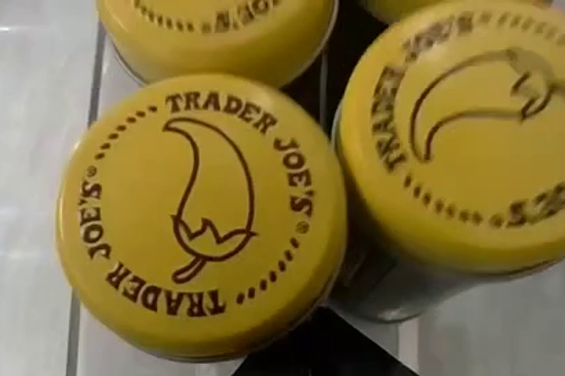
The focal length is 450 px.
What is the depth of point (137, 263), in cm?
7.0
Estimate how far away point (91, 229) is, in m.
0.072
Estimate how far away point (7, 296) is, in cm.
18.9
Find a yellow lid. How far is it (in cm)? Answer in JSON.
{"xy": [492, 123], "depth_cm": 7.0}
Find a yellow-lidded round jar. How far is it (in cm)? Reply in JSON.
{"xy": [250, 39], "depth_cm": 7.8}
